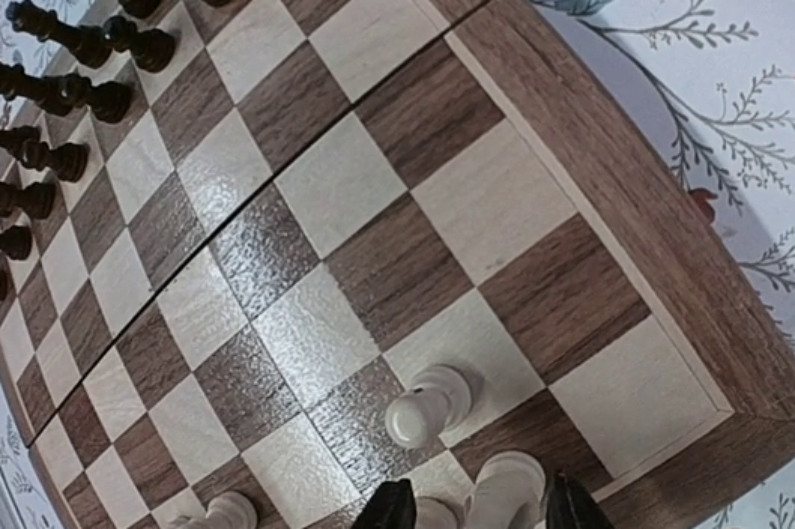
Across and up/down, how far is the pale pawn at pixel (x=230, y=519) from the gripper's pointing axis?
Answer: Left by 7.4 centimetres and down by 4.4 centimetres.
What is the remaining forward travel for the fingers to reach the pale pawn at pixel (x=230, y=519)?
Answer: 1.7 centimetres.
